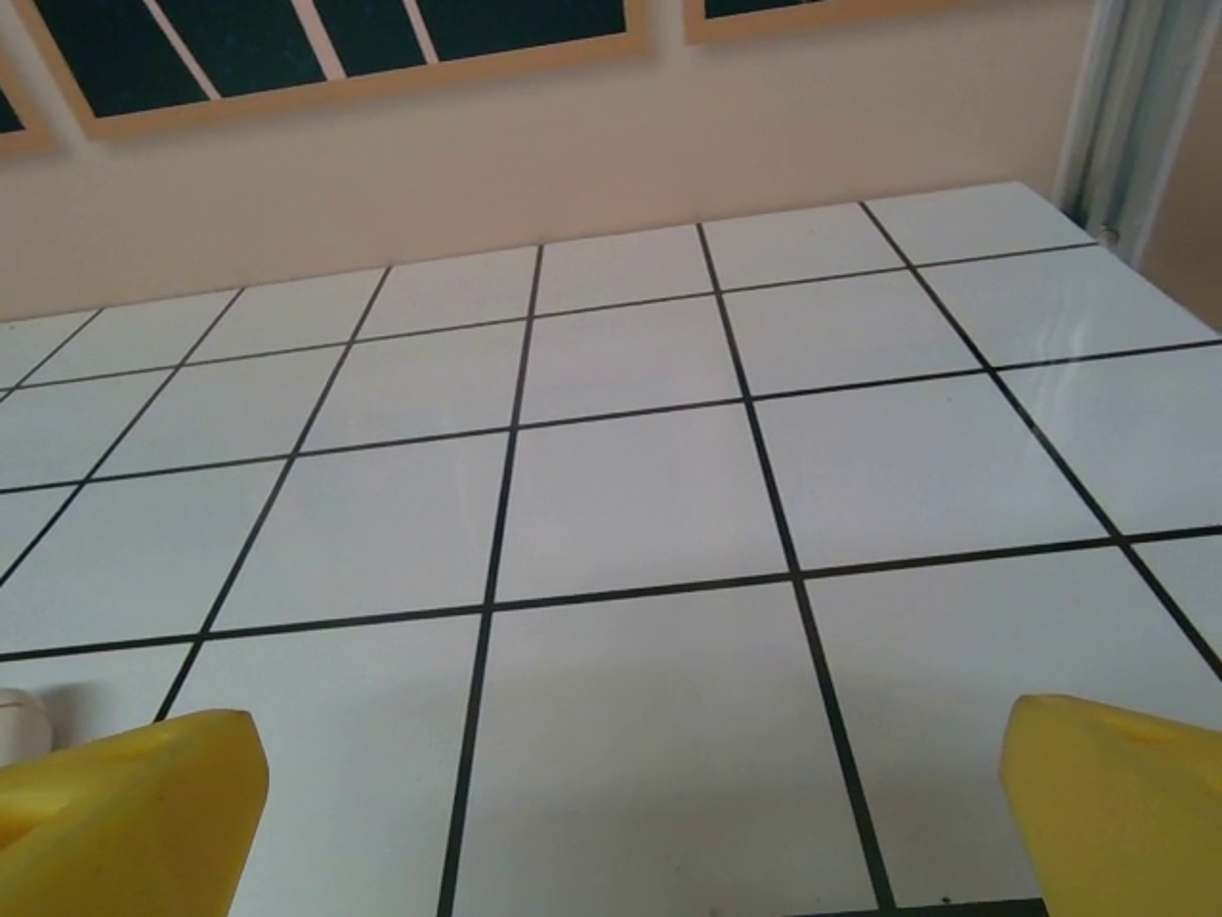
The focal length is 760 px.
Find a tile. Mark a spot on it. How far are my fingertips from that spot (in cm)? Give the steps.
Where the fingertips would meet: pixel (627, 744), depth: about 9.3 cm
Tile: pixel (634, 501), depth: about 27.8 cm
Ahead = object depth - fingertip depth = 27.8 - 9.3 = 18.5 cm
Right of the fingertips: about 0.7 cm
Down from the fingertips: about -2.2 cm
Total distance = sqrt(ahead^2 + right^2 + down^2) = sqrt(18.5^2 + 0.7^2 + (-2.2)^2) = 18.6 cm
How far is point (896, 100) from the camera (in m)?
0.431
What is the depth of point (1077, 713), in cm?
8.1
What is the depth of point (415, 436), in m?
0.330
